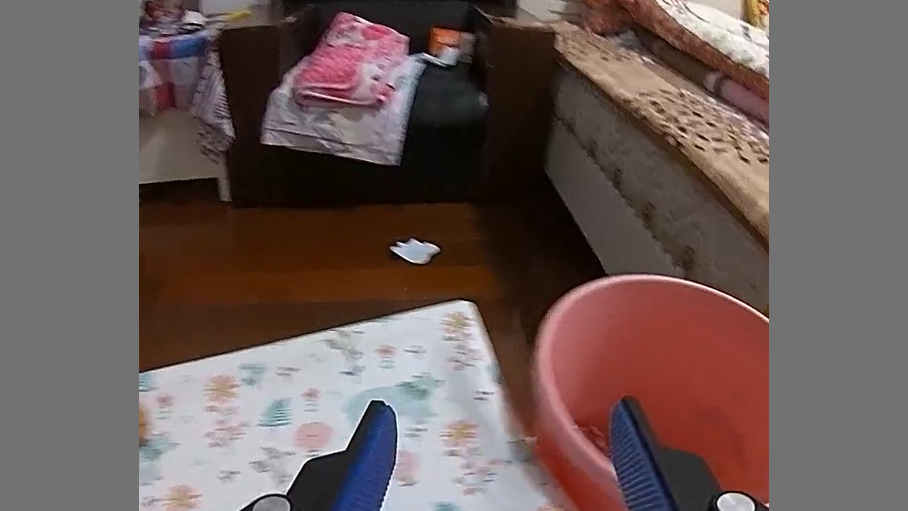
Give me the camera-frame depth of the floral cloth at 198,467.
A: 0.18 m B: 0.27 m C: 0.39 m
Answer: B: 0.27 m
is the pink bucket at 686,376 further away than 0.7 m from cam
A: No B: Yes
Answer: A: No
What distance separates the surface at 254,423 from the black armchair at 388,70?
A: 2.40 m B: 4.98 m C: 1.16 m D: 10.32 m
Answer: C: 1.16 m
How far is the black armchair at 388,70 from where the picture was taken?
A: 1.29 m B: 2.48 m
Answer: A: 1.29 m
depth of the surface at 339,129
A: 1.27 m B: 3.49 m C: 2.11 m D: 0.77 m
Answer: A: 1.27 m
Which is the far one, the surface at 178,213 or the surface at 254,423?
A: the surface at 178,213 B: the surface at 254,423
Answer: A: the surface at 178,213
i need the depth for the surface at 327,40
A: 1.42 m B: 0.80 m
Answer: A: 1.42 m
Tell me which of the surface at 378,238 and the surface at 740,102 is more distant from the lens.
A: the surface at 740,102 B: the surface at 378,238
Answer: B: the surface at 378,238
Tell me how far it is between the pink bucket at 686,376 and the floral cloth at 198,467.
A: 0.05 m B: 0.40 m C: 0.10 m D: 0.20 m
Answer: B: 0.40 m
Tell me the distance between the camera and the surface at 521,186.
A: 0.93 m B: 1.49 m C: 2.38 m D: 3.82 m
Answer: B: 1.49 m
